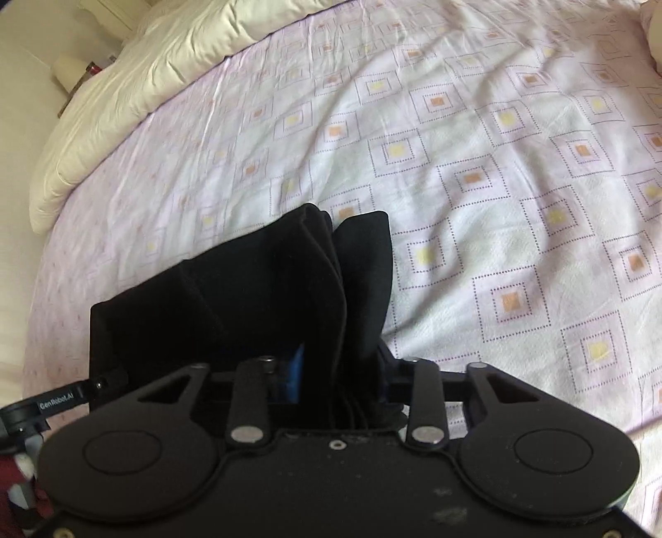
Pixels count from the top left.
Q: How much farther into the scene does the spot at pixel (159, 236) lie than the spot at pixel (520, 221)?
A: From the camera, the spot at pixel (159, 236) is more distant than the spot at pixel (520, 221) by 0.132 m.
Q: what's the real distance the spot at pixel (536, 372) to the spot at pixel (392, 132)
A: Taking depth into account, the spot at pixel (536, 372) and the spot at pixel (392, 132) are 0.193 m apart.
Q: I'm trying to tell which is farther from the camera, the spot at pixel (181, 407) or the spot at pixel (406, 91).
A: Between the spot at pixel (406, 91) and the spot at pixel (181, 407), the one that lies farther from the camera is the spot at pixel (406, 91).
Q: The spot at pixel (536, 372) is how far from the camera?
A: The spot at pixel (536, 372) appears at a camera distance of 0.134 m.
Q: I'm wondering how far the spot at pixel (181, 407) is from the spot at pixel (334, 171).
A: A string stretched from the spot at pixel (334, 171) to the spot at pixel (181, 407) would measure 0.201 m.
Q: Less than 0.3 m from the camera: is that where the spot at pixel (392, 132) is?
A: Yes
